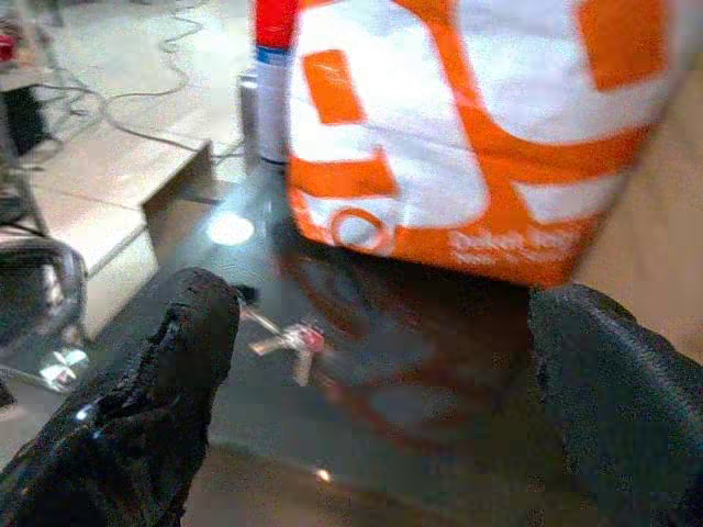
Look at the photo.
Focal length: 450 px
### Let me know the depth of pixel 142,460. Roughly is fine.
approx. 63 mm

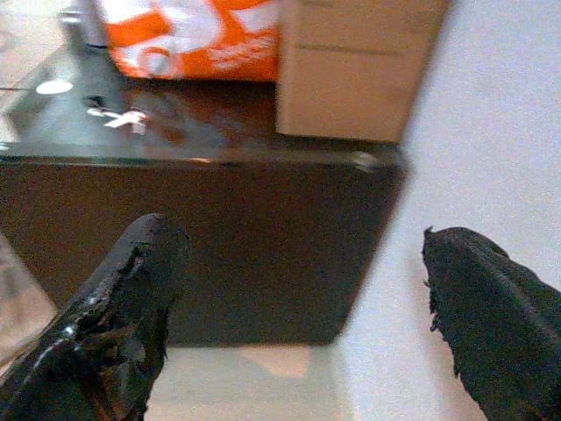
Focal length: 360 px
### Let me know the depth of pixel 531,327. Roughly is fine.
approx. 63 mm

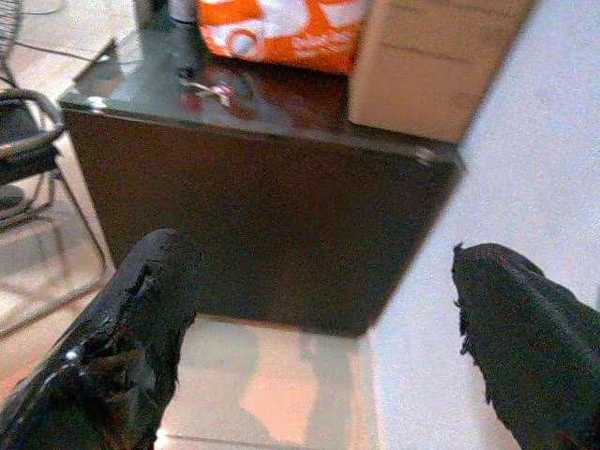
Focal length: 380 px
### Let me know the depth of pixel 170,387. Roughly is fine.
approx. 75 mm

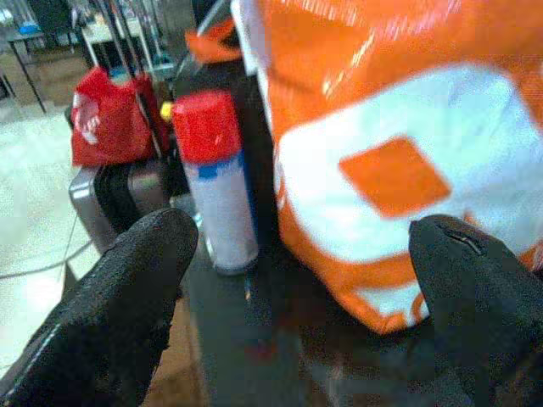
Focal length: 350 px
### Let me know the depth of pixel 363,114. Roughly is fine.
approx. 212 mm

